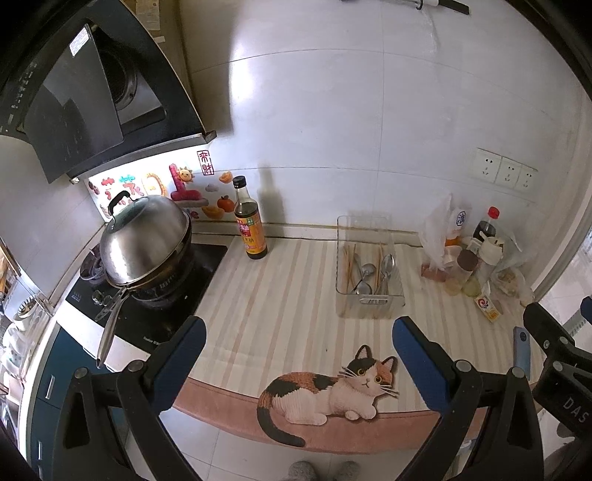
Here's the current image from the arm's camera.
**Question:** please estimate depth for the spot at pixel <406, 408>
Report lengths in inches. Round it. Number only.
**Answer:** 12

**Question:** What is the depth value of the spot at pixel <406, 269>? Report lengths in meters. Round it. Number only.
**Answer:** 0.56

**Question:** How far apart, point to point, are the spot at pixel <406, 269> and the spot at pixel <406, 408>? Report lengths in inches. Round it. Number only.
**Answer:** 14

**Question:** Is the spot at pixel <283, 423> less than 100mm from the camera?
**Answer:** No.

